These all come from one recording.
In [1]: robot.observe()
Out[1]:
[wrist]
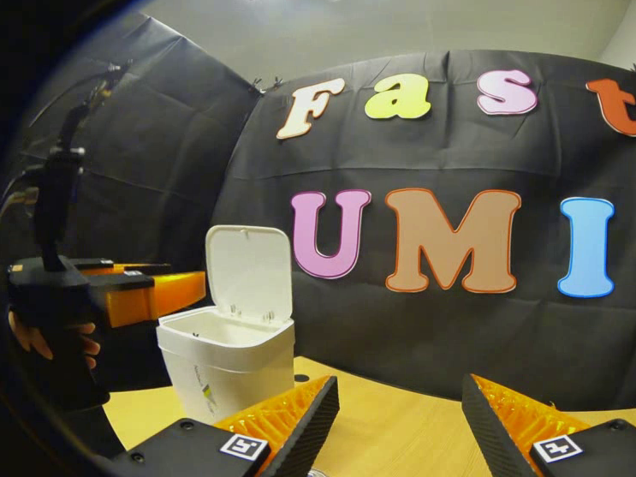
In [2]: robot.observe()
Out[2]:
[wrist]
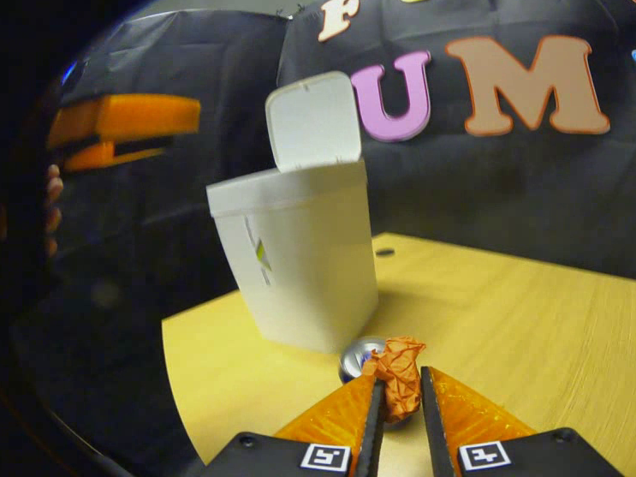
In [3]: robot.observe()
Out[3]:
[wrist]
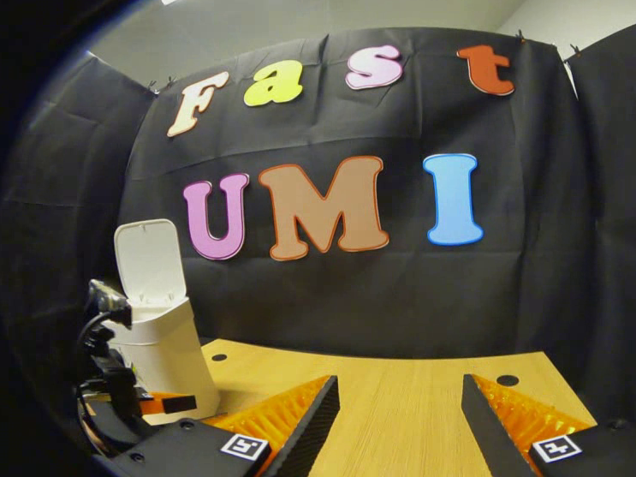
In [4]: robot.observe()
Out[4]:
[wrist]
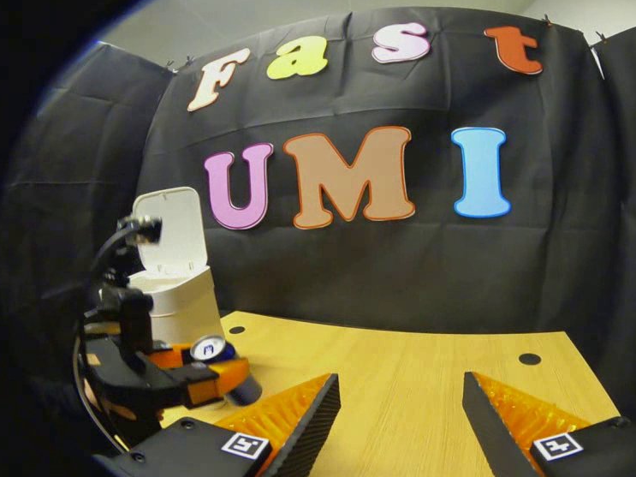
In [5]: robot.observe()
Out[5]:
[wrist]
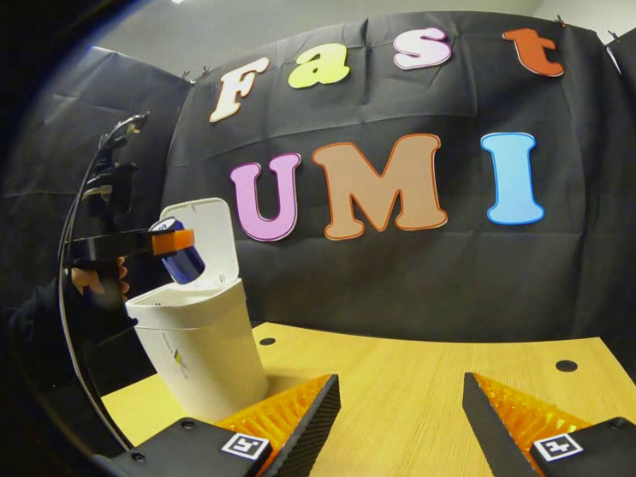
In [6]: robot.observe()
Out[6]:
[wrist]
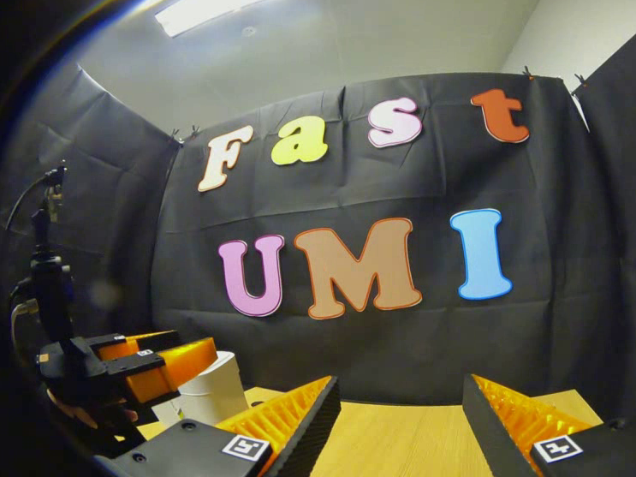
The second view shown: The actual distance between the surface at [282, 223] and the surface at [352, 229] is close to 109 mm.
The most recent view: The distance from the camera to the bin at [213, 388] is 419 mm.
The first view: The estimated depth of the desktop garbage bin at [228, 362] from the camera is 307 mm.
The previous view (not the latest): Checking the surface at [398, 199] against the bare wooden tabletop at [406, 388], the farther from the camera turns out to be the surface at [398, 199].
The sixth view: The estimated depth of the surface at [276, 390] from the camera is 836 mm.
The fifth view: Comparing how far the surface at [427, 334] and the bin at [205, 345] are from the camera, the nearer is the bin at [205, 345].
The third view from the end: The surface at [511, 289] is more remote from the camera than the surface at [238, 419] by 507 mm.
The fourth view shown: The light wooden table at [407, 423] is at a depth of 314 mm.
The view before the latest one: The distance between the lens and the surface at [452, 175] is 629 mm.
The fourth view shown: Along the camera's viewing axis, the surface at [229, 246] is 923 mm out.
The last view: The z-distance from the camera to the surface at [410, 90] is 904 mm.
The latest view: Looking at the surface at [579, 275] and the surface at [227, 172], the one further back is the surface at [227, 172].
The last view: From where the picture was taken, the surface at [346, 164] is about 889 mm away.
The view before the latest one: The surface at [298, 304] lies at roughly 873 mm from the camera.
